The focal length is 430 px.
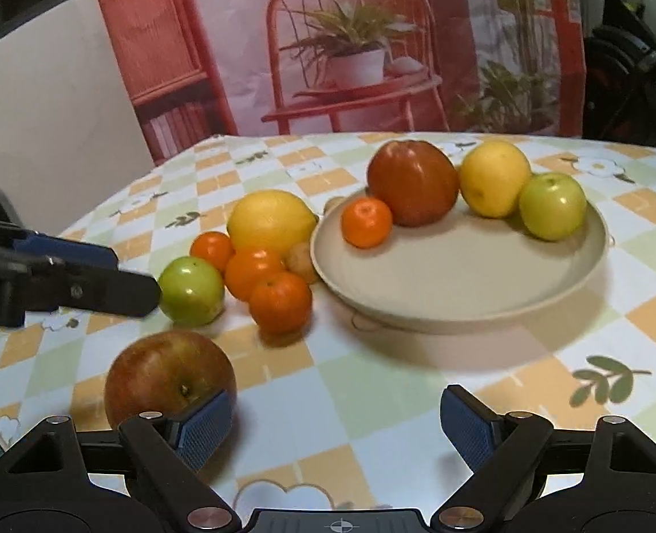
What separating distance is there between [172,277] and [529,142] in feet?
1.319

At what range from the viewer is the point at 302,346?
24.1cm

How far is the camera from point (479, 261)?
262 millimetres

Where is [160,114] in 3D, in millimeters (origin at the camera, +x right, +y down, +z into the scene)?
(-378, -348, 874)

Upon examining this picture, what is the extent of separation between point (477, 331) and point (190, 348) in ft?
0.448

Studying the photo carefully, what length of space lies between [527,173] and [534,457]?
24.7 cm

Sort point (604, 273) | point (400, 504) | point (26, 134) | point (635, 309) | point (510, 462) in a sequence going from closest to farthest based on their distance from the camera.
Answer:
point (510, 462), point (400, 504), point (635, 309), point (604, 273), point (26, 134)

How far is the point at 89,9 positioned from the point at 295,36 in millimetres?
649

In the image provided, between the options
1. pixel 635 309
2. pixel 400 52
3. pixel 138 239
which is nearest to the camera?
pixel 635 309

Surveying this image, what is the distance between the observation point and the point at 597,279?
0.226 metres

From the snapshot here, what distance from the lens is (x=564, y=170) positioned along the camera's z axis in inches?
14.17

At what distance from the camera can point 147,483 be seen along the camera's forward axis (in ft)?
0.217

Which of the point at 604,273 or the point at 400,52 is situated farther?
the point at 400,52

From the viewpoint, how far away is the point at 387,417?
187 millimetres

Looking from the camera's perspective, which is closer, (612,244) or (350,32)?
(612,244)

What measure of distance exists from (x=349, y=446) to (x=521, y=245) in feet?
0.576

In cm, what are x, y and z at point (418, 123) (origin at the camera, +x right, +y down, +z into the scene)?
(22.7, -36.7, 103.4)

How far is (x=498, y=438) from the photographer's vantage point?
0.302ft

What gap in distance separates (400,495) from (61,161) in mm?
1358

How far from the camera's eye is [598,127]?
1.131 meters

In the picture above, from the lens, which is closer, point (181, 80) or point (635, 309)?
point (635, 309)

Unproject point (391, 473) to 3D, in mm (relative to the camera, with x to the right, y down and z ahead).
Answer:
(26, 85, 161)

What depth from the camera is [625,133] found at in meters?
1.032
